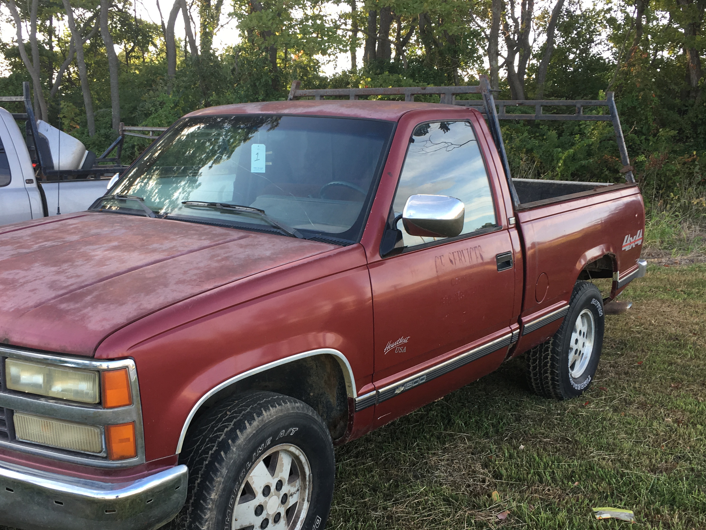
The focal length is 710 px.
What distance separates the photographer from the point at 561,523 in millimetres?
3393

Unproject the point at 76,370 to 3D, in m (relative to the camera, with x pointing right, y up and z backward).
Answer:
(-0.87, -0.33, -2.16)

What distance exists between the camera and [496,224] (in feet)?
13.2

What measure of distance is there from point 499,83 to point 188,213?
18760 mm

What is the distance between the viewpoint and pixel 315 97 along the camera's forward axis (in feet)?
20.5

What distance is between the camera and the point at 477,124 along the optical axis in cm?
417

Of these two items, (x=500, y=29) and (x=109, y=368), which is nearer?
(x=109, y=368)

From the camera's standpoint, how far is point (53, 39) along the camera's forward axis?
3331 cm

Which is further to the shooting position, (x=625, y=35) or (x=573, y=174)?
(x=625, y=35)

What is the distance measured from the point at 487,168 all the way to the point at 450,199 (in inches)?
41.1

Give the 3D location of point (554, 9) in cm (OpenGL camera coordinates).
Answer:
(564, 716, -2069)

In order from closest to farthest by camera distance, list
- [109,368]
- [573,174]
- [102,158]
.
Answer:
[109,368] < [102,158] < [573,174]

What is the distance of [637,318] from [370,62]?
1568cm

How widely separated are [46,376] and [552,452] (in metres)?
3.05

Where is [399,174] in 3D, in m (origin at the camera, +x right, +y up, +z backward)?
(0.22, 0.43, -3.40)

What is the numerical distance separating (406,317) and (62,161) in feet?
15.7

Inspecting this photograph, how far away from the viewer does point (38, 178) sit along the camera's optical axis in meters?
5.79

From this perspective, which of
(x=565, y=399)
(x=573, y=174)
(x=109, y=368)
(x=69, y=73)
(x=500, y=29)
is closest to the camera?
(x=109, y=368)

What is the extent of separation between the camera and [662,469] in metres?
4.01

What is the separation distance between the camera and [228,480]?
8.03ft

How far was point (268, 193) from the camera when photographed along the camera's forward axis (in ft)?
11.4

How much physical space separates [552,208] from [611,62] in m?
18.3

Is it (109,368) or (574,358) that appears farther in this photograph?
(574,358)
